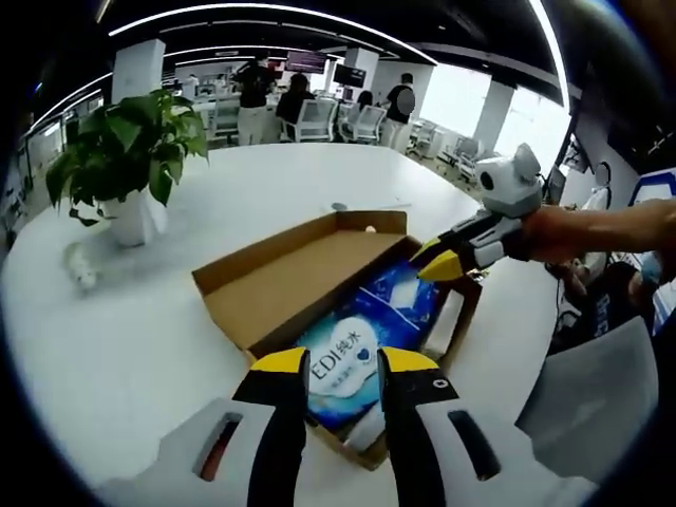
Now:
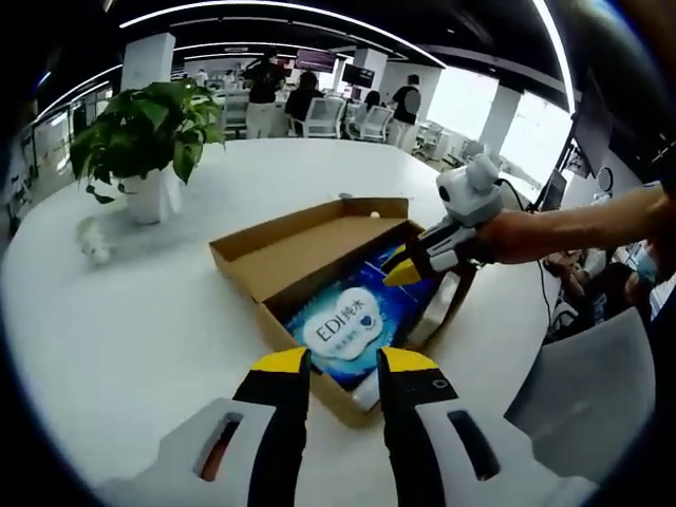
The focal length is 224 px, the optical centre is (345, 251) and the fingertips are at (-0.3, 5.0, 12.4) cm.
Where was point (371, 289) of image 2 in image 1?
[368, 319]
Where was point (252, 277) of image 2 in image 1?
[237, 314]
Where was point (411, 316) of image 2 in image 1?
[413, 344]
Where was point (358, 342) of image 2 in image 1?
[355, 379]
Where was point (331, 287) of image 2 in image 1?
[324, 319]
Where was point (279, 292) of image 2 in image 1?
[267, 334]
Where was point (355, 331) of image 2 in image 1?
[351, 366]
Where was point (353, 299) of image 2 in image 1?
[348, 331]
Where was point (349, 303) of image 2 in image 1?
[344, 336]
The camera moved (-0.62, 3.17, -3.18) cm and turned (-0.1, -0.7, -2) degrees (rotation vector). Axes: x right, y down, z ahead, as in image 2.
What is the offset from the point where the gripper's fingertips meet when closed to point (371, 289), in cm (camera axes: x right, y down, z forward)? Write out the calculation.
Match in image 1: (368, 319)
Lens distortion: small
Corrected for the turn = (368, 319) rotated by (0.1, 0.7, 2) degrees = (368, 319)
Shift in y = 319 - 289 = 30 px
Pixels from centre = 319 - 251 = 68 px
Depth = (focal length * move down - pixels from centre * move ahead) / shift = (224 * 3.17 - 68 * (-3.18)) / 30 = (710.08 - (-216.24)) / 30 = 926.32 / 30 = 30.9 cm
Right of the camera: about 3.5 cm
Down from the camera: about 5.4 cm
Offset = (right, down, depth) - fingertips = (3.5, 5.4, 30.9) - (-0.3, 5.0, 12.4) = (3.8, 0.4, 18.5) cm
Between the fingers? no
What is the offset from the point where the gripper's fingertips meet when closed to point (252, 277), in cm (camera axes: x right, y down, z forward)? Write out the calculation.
Match in image 1: (237, 314)
Lens distortion: too large to triangulate
Depth: about 25.9 cm
Right of the camera: about -11.5 cm
Down from the camera: about 3.2 cm
Offset = (right, down, depth) - fingertips = (-11.5, 3.2, 25.9) - (-0.3, 5.0, 12.4) = (-11.2, -1.8, 13.5) cm
Between the fingers? no
